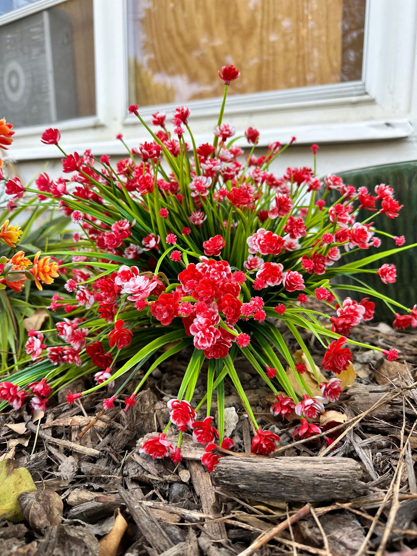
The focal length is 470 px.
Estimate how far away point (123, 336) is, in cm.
42.9
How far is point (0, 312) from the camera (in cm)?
66.9
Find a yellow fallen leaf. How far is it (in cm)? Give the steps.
Location: (306, 375)
Edges: (293, 353), (317, 395)
Size in pixels = √((317 - 293)² + (395 - 353)²) = 48 px
Real size ≈ 5.2 cm
Distance = focal length · real size / size in pixels = 470 · 5.2 / 48 = 50.9 cm
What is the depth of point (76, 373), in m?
0.56
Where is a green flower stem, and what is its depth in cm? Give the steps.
Location: (239, 389)
Edges: (227, 356), (256, 428)
Size in pixels = √((256 - 227)² + (428 - 356)²) = 78 px
Real size ≈ 7.8 cm
Distance = focal length · real size / size in pixels = 470 · 7.8 / 78 = 47.0 cm
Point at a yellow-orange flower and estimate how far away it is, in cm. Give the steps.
Location: (44, 270)
Edges: (39, 251), (41, 288)
Size in pixels = √((41 - 39)² + (288 - 251)²) = 37 px
Real size ≈ 3.5 cm
Distance = focal length · real size / size in pixels = 470 · 3.5 / 37 = 44.5 cm
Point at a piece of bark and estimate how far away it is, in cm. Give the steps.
Location: (290, 478)
Edges: (211, 476), (366, 486)
Size in pixels = √((366 - 211)² + (486 - 476)²) = 155 px
Real size ≈ 12.5 cm
Distance = focal length · real size / size in pixels = 470 · 12.5 / 155 = 37.9 cm
